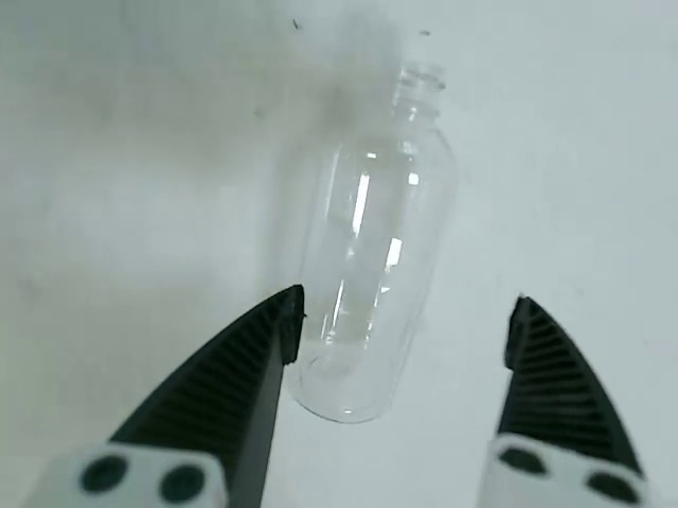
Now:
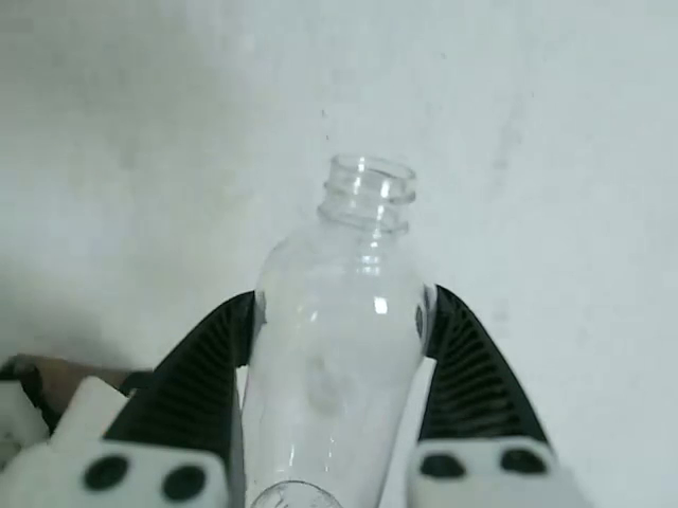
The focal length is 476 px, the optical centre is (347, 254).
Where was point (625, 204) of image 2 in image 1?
[492, 160]
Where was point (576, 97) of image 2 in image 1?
out of view
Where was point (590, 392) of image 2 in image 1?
[436, 401]
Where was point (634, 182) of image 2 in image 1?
[507, 128]
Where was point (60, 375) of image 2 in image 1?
out of view
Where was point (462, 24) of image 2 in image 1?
out of view
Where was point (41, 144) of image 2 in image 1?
out of view
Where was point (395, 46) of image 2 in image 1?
out of view
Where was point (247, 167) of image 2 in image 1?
out of view
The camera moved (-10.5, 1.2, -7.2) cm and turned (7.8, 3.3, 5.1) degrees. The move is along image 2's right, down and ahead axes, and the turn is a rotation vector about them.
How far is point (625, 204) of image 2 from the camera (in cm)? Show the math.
In image 1: (492, 160)
Lens distortion: small
Without the rotation = (492, 160) rotated by (-7.8, -3.3, -5.1) degrees = (454, 216)
Shift in x = 454 − 625 = -171 px
Pixels from centre = 454 − 347 = 107 px
Depth = (focal length × move right − pixels from centre × move ahead) ÷ shift = (476 × (-10.5) − 107 × (-7.2)) ÷ (-171) = (-4998 − (-770.4)) ÷ (-171) = -4227.6 ÷ (-171) = 24.7 cm
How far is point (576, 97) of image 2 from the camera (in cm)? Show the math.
In image 1: out of view, so can't triangulate
Estimated depth ≈ 23.3 cm
